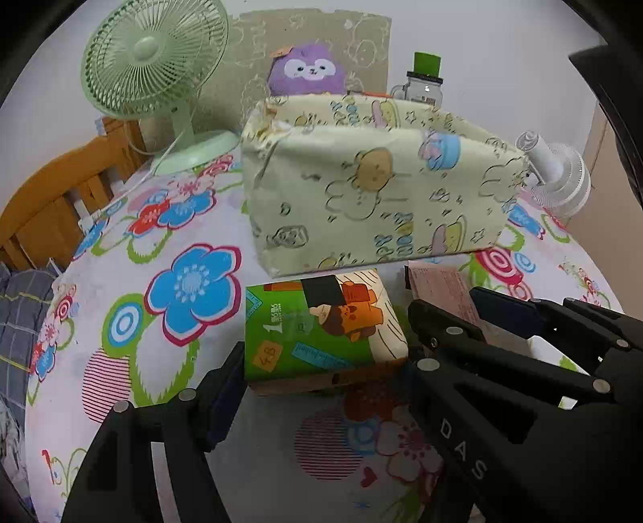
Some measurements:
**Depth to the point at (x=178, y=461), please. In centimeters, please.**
Roughly 4.3 centimeters from the viewpoint.

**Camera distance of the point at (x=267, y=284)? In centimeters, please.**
I'd estimate 12.4 centimeters.

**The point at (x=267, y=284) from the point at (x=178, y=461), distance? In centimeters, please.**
roughly 9.3 centimeters

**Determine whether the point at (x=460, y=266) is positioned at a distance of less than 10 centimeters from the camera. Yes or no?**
No.

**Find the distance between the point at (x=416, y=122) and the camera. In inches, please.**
About 8.9 inches.

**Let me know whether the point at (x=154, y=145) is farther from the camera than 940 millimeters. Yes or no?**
No.

